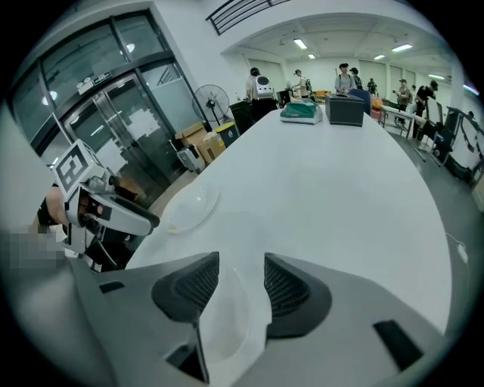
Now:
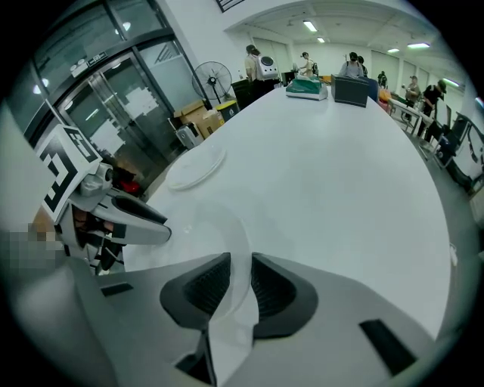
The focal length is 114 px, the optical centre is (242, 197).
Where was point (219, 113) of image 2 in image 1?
[219, 134]
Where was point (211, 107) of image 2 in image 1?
[211, 129]
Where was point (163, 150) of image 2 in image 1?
[165, 171]
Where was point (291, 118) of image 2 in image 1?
[287, 147]
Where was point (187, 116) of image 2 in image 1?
[187, 138]
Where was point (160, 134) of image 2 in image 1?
[162, 154]
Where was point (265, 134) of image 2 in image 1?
[261, 169]
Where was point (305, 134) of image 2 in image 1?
[301, 168]
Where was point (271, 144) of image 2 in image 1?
[266, 182]
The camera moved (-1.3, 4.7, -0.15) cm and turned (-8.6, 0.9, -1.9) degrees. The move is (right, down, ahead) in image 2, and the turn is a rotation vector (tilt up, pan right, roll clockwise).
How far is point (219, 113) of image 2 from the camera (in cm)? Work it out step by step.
Same point in image 1: (219, 134)
Lens distortion: too large to triangulate
Depth ≈ 173.4 cm
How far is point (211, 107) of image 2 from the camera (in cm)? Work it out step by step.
Same point in image 1: (211, 129)
Lens distortion: too large to triangulate
Depth ≈ 229.2 cm
